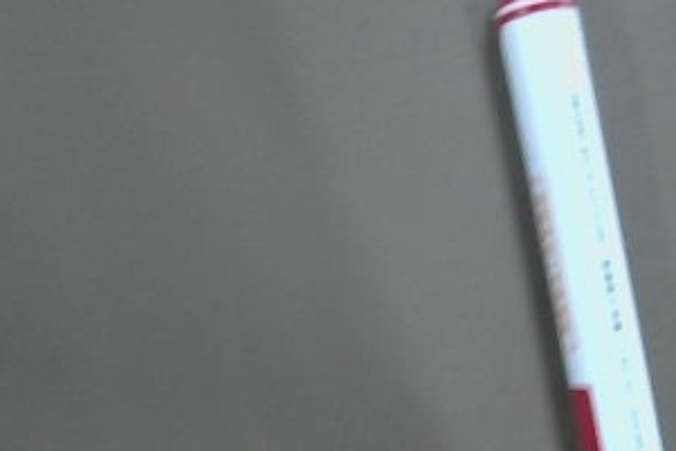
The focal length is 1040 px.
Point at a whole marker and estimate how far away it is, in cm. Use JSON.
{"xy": [540, 23], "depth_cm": 19.6}
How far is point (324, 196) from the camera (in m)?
0.20
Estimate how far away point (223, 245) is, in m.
0.20
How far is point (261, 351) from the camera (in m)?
0.20
